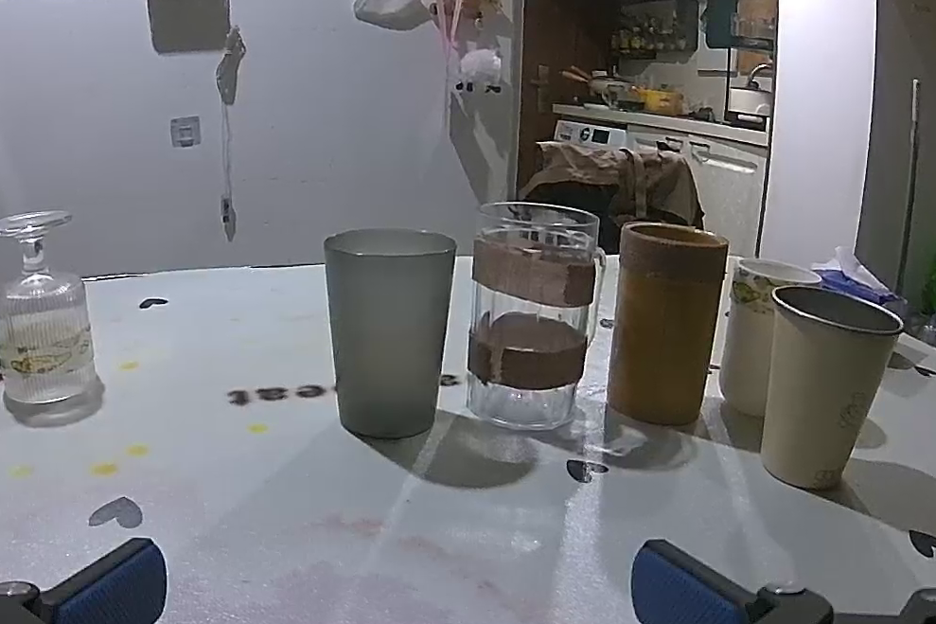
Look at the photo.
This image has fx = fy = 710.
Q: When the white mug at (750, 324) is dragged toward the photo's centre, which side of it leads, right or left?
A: Left.
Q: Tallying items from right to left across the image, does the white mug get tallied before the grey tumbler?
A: Yes.
